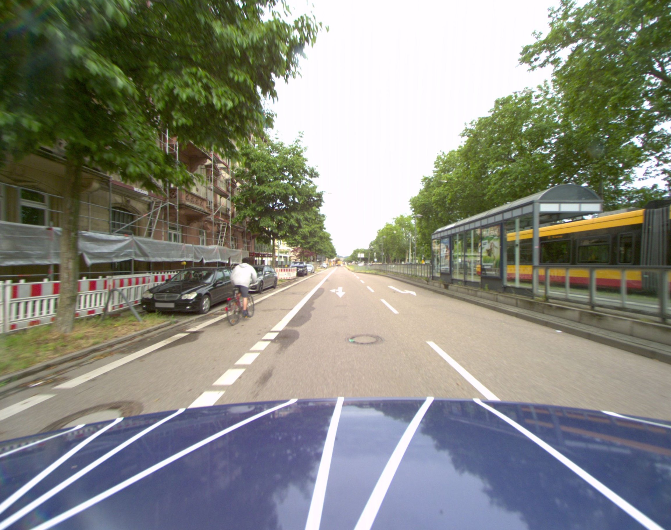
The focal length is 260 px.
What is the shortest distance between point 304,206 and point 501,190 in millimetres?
15129

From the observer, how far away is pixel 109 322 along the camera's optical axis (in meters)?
6.96

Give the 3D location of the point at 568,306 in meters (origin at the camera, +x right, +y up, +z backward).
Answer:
(5.54, -0.99, -6.14)

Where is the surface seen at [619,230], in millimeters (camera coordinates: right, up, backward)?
(11380, 1379, -10344)

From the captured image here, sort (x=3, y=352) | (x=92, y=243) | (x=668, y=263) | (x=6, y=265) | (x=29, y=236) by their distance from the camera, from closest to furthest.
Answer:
(x=3, y=352), (x=6, y=265), (x=29, y=236), (x=92, y=243), (x=668, y=263)

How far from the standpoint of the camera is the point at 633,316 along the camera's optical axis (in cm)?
456

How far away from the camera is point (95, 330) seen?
19.7ft

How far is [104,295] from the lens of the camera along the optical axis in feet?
23.4

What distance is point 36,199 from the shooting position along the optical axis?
868 centimetres

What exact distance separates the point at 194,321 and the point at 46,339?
3132mm

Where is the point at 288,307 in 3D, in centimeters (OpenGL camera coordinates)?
(-182, -165, -1028)

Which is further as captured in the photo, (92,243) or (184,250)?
(184,250)

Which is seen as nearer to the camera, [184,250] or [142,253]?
[142,253]

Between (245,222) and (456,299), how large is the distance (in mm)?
17908

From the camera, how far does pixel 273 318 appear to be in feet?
27.1

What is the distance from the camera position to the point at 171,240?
1481 centimetres

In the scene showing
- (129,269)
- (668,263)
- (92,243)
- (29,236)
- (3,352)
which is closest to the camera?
(3,352)

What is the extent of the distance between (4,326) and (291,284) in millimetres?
15449

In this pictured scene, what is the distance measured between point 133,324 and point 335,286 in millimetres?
12707

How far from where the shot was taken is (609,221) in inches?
418

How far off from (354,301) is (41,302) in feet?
29.0

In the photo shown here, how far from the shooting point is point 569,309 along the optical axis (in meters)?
5.90

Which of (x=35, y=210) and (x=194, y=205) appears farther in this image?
(x=194, y=205)
